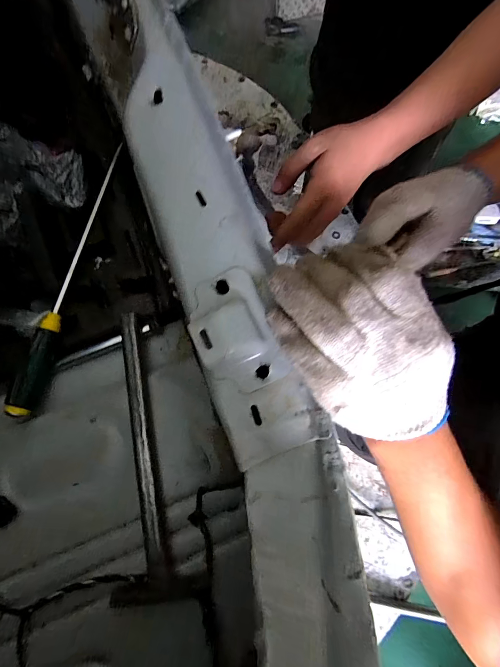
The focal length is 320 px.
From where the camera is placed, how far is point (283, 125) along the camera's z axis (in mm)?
1042

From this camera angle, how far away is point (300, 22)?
1.911 metres

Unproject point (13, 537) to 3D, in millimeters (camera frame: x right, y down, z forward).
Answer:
(-256, 221, 327)

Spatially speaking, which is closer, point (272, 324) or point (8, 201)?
point (272, 324)

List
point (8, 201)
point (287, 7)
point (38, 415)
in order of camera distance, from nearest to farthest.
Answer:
point (38, 415) < point (8, 201) < point (287, 7)

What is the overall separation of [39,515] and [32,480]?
0.126 feet

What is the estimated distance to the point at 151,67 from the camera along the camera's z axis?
291 millimetres

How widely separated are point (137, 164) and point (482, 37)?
0.360 metres

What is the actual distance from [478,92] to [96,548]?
0.622 m

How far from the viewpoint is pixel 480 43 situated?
344 millimetres

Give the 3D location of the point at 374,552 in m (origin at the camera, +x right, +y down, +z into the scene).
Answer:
(0.292, 0.522, 0.775)

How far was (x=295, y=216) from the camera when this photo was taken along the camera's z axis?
314 millimetres

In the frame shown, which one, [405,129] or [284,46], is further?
[284,46]

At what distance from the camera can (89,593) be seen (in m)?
0.319

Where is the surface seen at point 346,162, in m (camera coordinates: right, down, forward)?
(0.090, -0.163, 0.323)

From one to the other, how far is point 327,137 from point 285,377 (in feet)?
0.761

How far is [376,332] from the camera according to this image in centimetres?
19.9

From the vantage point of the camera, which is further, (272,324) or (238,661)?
(238,661)

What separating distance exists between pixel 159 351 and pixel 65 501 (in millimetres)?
199

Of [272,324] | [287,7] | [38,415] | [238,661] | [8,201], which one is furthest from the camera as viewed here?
[287,7]

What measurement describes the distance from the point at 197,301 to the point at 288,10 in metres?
2.432

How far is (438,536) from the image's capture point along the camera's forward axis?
270mm

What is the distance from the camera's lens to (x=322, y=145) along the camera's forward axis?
1.018 feet
